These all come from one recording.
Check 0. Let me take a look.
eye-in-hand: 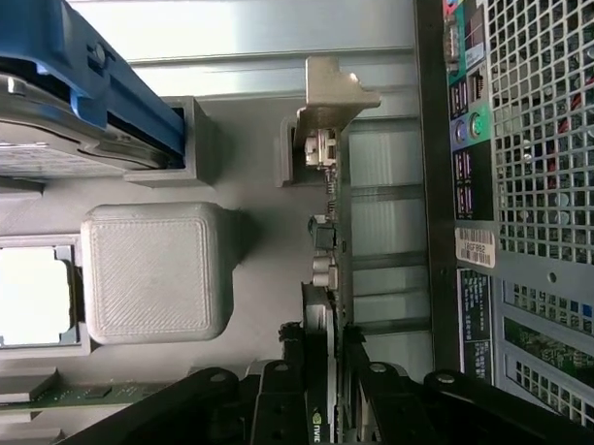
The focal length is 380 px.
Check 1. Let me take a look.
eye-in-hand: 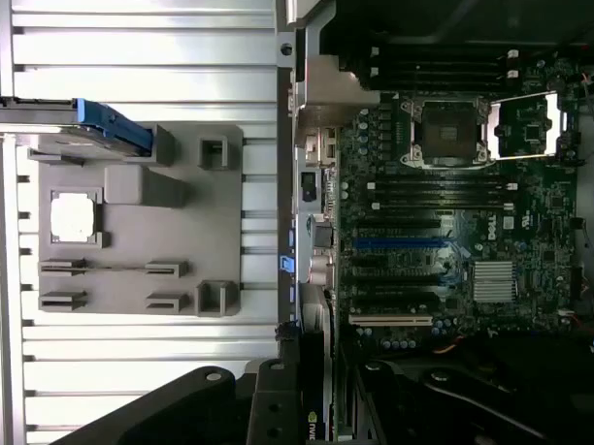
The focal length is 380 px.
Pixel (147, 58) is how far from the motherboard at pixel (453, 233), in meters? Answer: 0.381 m
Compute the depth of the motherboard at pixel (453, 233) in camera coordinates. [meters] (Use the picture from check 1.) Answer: 0.405 m
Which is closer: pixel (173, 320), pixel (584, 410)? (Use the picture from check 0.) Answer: Pixel (173, 320)
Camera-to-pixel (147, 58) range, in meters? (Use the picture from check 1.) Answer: 0.414 m
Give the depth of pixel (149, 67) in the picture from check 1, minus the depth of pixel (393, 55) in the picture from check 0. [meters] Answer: 0.195 m
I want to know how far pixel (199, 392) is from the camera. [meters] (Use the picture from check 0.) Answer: 0.093 m
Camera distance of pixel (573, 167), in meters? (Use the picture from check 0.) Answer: 0.125 m
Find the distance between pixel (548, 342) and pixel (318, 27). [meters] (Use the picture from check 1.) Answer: 0.370 m
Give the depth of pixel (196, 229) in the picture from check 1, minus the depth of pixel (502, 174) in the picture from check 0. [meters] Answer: 0.248 m
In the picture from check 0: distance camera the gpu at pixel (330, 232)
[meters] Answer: 0.144 m
